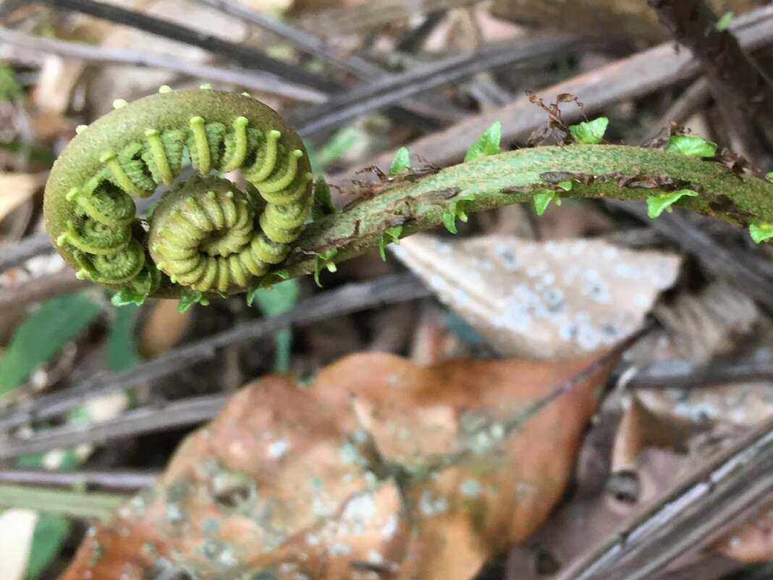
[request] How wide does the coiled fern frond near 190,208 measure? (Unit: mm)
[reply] 49 millimetres
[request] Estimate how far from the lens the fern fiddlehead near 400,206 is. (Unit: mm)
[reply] 301 millimetres
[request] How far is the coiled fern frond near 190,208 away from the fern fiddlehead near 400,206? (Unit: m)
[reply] 0.041 metres
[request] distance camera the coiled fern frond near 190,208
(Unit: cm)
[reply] 28.3 centimetres
